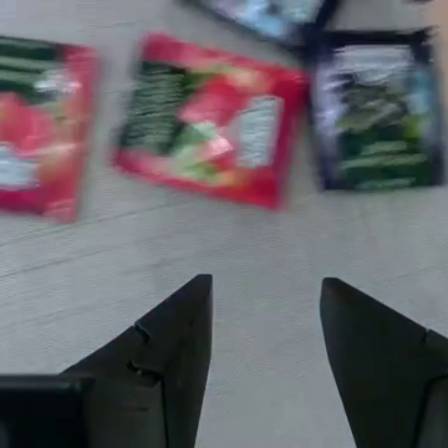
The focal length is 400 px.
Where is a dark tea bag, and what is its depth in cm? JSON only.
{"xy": [375, 82], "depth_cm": 18.4}
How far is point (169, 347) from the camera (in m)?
0.066
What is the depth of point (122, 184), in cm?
17.1
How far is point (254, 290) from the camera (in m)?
0.171
